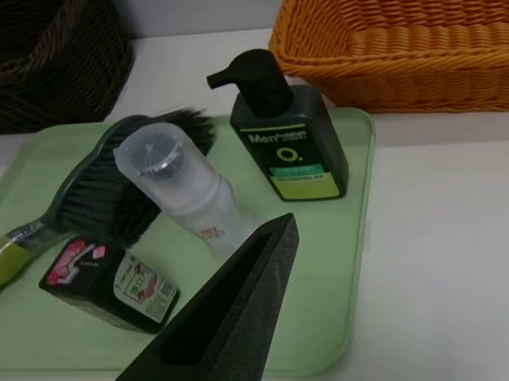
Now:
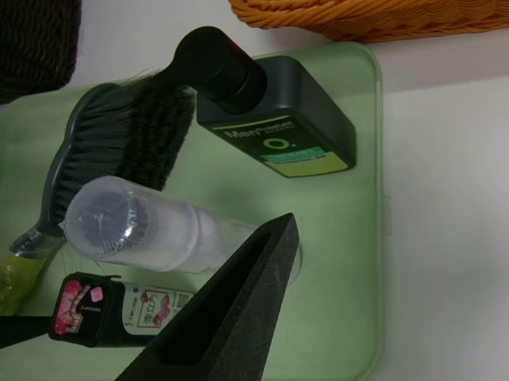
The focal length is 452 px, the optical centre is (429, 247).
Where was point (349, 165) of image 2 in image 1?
[340, 193]
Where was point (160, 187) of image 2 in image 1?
hidden
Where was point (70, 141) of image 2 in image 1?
[98, 151]
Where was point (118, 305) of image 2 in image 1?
[114, 267]
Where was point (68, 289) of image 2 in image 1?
[71, 248]
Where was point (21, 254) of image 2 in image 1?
[16, 241]
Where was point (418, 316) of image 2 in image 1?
[385, 317]
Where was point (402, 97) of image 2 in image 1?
[390, 152]
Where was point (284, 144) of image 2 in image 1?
[293, 156]
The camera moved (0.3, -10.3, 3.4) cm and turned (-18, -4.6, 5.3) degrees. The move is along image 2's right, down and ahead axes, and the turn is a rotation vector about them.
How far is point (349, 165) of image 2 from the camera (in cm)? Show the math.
Same point in image 1: (340, 193)
Lens distortion: small
Corrected for the turn = (340, 193) rotated by (18, 4.6, -5.3) degrees = (359, 48)
Disparity in y = 48 - 165 = -117 px
Pixels from centre = 48 - 247 = -199 px
Depth = (focal length * move down - pixels from centre * move ahead) / disparity = (452 * (-10.3) - (-199) * 3.4) / (-117) = (-4655.6 - (-676.6)) / (-117) = -3979 / (-117) = 34.0 cm
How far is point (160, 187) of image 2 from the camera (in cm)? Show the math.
Same point in image 1: hidden, so can't triangulate
Depth ≈ 38.0 cm
